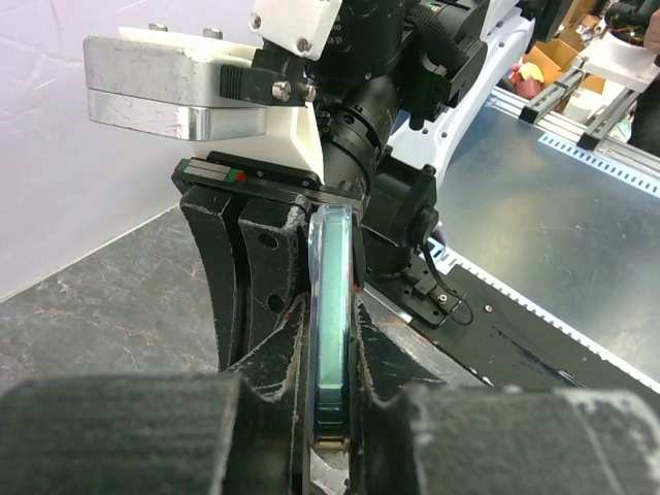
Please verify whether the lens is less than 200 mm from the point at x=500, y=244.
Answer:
no
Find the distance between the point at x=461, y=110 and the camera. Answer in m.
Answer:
~0.378 m
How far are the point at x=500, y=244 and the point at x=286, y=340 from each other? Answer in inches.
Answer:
~19.4 in
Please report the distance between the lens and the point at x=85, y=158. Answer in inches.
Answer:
~18.2 in
